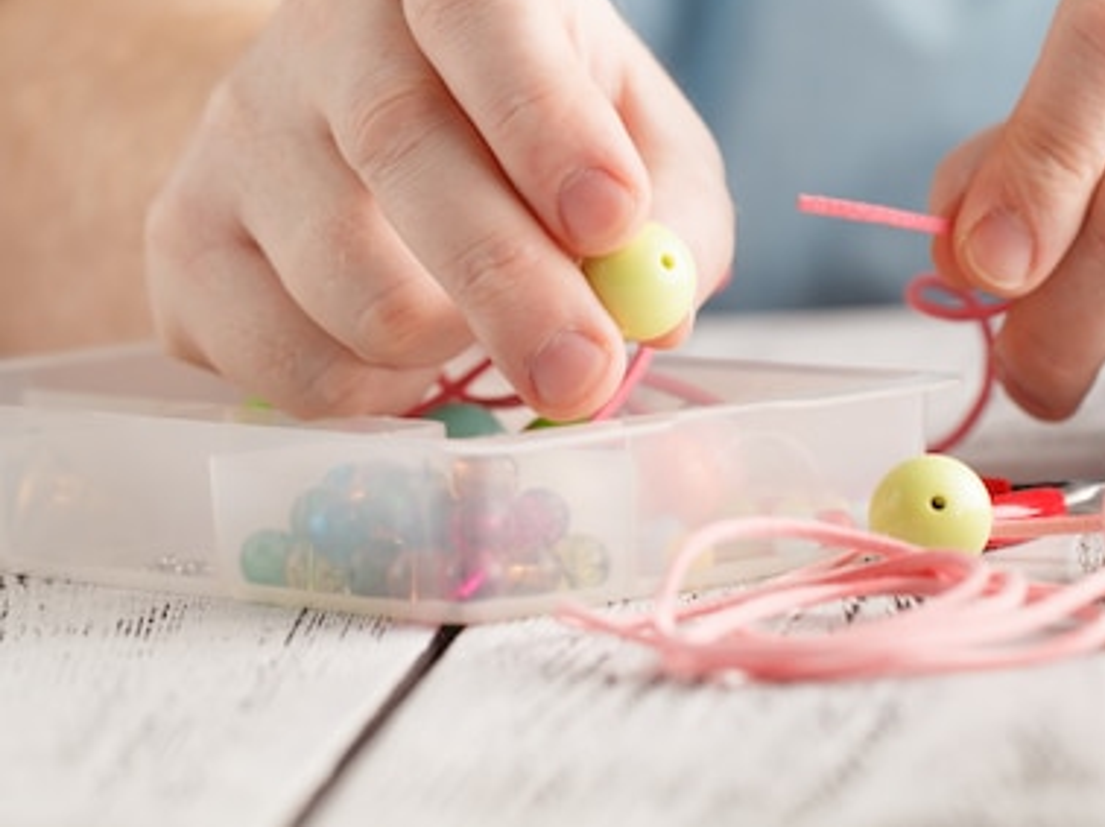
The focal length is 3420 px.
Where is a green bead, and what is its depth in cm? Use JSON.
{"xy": [933, 504], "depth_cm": 59.7}
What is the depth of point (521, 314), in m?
0.594
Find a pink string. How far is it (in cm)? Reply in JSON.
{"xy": [887, 571], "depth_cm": 58.1}
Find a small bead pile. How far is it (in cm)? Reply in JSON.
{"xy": [425, 536], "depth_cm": 57.9}
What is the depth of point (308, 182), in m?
0.646
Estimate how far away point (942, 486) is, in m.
0.598
